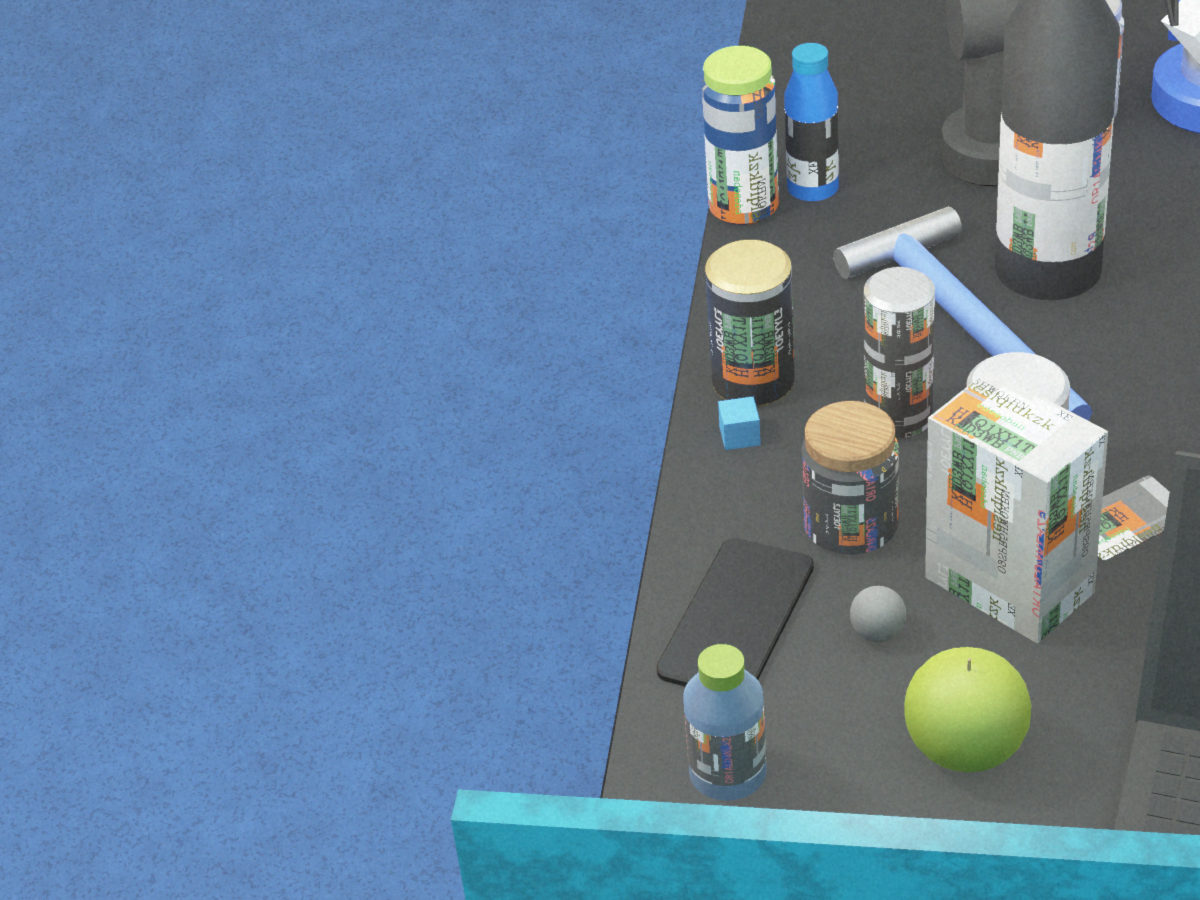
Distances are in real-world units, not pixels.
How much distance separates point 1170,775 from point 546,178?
6.056 feet

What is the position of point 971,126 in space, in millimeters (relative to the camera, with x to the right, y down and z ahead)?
(323, -281, 2111)

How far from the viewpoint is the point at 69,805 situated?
2.529 metres

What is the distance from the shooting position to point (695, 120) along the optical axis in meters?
3.373

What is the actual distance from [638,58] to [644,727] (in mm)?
1965

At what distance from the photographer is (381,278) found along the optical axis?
315.9 centimetres

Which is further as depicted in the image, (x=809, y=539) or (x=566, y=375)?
(x=566, y=375)

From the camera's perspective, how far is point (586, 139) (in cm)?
335.9

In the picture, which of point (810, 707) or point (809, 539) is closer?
point (810, 707)

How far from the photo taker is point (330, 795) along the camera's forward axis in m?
2.511

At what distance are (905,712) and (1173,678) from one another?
0.182 metres

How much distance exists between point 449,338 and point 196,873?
859mm

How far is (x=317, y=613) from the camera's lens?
2.711m

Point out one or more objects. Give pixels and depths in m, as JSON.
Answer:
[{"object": "block", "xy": [739, 423], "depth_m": 1.877}, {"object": "bottle", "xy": [725, 726], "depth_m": 1.583}]

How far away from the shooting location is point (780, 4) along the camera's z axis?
2.370 metres

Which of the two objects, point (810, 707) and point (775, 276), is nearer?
point (810, 707)

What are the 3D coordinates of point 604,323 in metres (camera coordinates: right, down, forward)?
(0.006, -0.159, 3.055)

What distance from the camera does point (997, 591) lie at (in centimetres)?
171.8
